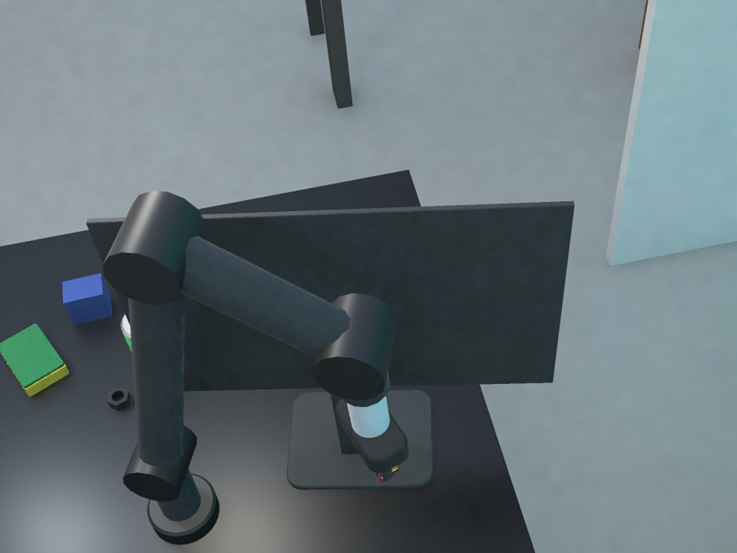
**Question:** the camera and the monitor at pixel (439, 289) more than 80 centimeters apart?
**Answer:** Yes

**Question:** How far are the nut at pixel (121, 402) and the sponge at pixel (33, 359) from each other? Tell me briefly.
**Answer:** 18 centimeters or so.

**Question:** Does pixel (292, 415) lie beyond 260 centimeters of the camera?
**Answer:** No

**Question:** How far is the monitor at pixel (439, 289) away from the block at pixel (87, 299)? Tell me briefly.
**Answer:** Just about 72 centimeters.

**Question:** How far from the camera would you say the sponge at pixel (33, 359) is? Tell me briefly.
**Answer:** It's 157 centimeters away.

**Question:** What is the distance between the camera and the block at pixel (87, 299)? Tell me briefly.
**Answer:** I'd say 161 centimeters.

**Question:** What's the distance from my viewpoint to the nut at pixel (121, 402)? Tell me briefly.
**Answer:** I'd estimate 152 centimeters.

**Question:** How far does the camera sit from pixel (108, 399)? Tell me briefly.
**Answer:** Close to 152 centimeters.

